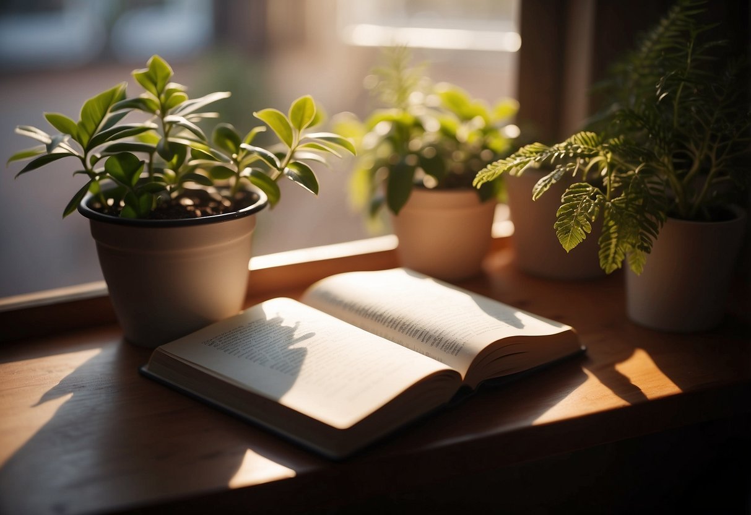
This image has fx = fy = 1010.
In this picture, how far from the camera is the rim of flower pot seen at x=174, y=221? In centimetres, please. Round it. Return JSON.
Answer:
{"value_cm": 71}
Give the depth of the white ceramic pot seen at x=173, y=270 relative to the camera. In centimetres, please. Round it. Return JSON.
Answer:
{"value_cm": 73}
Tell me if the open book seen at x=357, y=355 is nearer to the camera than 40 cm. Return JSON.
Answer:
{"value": false}
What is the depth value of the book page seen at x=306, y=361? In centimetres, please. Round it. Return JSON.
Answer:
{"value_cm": 69}
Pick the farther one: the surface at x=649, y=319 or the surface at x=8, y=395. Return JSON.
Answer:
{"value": "surface at x=649, y=319"}
